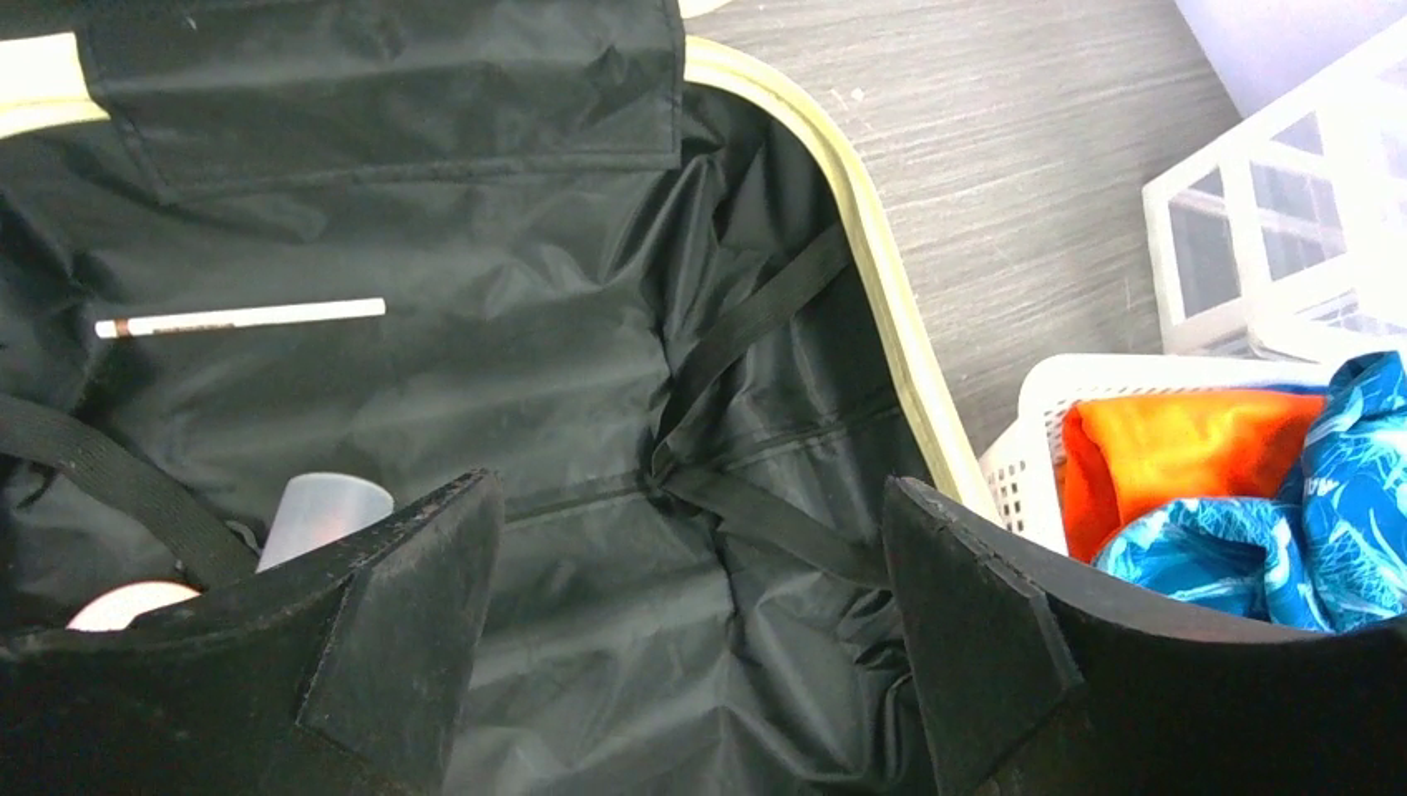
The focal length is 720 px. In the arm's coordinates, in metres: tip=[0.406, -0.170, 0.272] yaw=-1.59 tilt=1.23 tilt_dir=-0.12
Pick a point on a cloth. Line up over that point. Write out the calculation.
Cloth: pixel (1160, 448)
Spot straight below the gripper: (571, 589)
Offset right in the image ≈ 0.298 m
Offset up in the image ≈ 0.070 m
Image right, in the arm's axes = (cos(yaw), sin(yaw)) = (cos(-1.59), sin(-1.59)) = (-0.019, -1.000)
Image up, in the arm's axes = (-sin(yaw), cos(yaw)) = (1.000, -0.019)
Move = offset right * image right + offset up * image up = 0.298 * (-0.019, -1.000) + 0.070 * (1.000, -0.019) = (0.064, -0.299) m
Target = tip + move = (0.406, -0.170) + (0.064, -0.299) = (0.470, -0.469) m
Length of the move = sqrt(0.064^2 + (-0.299)^2) = 0.306 m
Lined up to begin with (within 0.02 m)? 0.306 >= 0.02, so no
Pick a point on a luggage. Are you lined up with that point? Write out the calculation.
Luggage: pixel (603, 626)
Spot straight below the gripper: (571, 589)
Offset right in the image ≈ 0.016 m
Offset up in the image ≈ -0.018 m
Image right, in the arm's axes = (cos(yaw), sin(yaw)) = (cos(-1.59), sin(-1.59)) = (-0.019, -1.000)
Image up, in the arm's axes = (-sin(yaw), cos(yaw)) = (1.000, -0.019)
Move = offset right * image right + offset up * image up = 0.016 * (-0.019, -1.000) + (-0.018) * (1.000, -0.019) = (-0.018, -0.016) m
Target = tip + move = (0.406, -0.170) + (-0.018, -0.016) = (0.388, -0.186) m
Length of the move = sqrt((-0.018)^2 + (-0.016)^2) = 0.024 m
Lined up (within 0.02 m)? 0.024 >= 0.02, so no
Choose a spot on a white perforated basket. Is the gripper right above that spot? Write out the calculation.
White perforated basket: pixel (1077, 377)
Spot straight below the gripper: (571, 589)
Offset right in the image ≈ 0.254 m
Offset up in the image ≈ 0.108 m
Image right, in the arm's axes = (cos(yaw), sin(yaw)) = (cos(-1.59), sin(-1.59)) = (-0.019, -1.000)
Image up, in the arm's axes = (-sin(yaw), cos(yaw)) = (1.000, -0.019)
Move = offset right * image right + offset up * image up = 0.254 * (-0.019, -1.000) + 0.108 * (1.000, -0.019) = (0.103, -0.256) m
Target = tip + move = (0.406, -0.170) + (0.103, -0.256) = (0.509, -0.426) m
Length of the move = sqrt(0.103^2 + (-0.256)^2) = 0.276 m
Lined up (within 0.02 m)? 0.276 >= 0.02, so no
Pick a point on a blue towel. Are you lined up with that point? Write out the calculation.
Blue towel: pixel (1291, 559)
Spot straight below the gripper: (571, 589)
Offset right in the image ≈ 0.319 m
Offset up in the image ≈ 0.008 m
Image right, in the arm's axes = (cos(yaw), sin(yaw)) = (cos(-1.59), sin(-1.59)) = (-0.019, -1.000)
Image up, in the arm's axes = (-sin(yaw), cos(yaw)) = (1.000, -0.019)
Move = offset right * image right + offset up * image up = 0.319 * (-0.019, -1.000) + 0.008 * (1.000, -0.019) = (0.002, -0.319) m
Target = tip + move = (0.406, -0.170) + (0.002, -0.319) = (0.408, -0.489) m
Length of the move = sqrt(0.002^2 + (-0.319)^2) = 0.319 m
Lined up (within 0.02 m)? 0.319 >= 0.02, so no
